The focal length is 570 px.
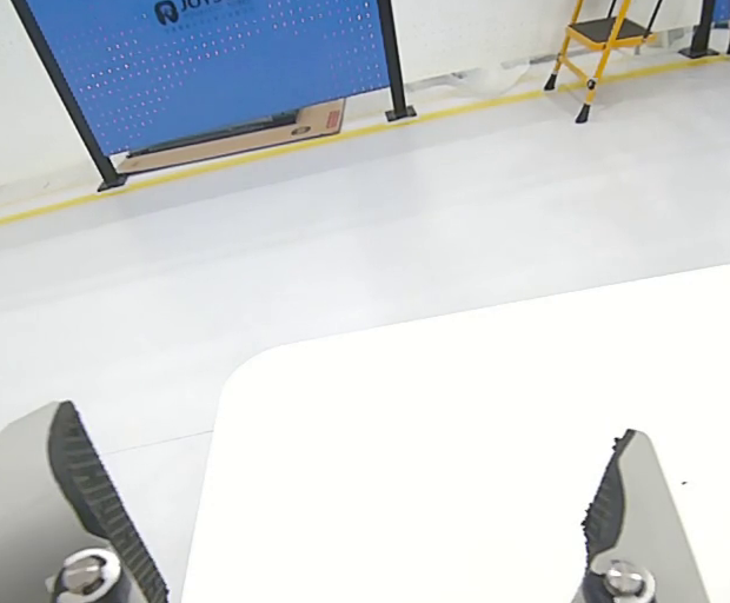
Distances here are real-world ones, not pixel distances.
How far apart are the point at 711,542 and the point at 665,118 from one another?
2.44 m

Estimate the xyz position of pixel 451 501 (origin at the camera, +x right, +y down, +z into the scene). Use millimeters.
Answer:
(49, 112, 306)

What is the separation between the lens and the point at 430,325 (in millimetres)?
438

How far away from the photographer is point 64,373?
68.50 inches

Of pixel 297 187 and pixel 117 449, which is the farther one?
pixel 297 187

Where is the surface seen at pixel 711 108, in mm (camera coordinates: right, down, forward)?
(1351, -750, 2312)

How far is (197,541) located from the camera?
31.6 cm

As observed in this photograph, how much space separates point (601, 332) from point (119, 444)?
1359 mm

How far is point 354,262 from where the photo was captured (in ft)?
6.25

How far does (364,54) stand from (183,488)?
6.812 feet

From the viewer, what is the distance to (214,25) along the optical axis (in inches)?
99.74

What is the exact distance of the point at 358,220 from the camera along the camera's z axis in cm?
212.8

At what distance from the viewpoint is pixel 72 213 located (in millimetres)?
2684

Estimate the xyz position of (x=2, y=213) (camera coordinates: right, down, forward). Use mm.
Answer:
(-1716, -414, 2813)

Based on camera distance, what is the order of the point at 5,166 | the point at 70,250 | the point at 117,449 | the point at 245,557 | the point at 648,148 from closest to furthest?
the point at 245,557 → the point at 117,449 → the point at 648,148 → the point at 70,250 → the point at 5,166

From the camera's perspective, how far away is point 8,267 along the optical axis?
239.7cm

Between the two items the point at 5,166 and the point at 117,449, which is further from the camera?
the point at 5,166

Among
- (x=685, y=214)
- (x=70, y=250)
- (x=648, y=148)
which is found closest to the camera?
(x=685, y=214)

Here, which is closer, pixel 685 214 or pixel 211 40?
pixel 685 214

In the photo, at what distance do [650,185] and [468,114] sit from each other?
1.03m

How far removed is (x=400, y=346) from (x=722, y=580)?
0.26 m

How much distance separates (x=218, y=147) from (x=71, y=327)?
1.18 m

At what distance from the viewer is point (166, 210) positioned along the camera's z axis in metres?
2.51
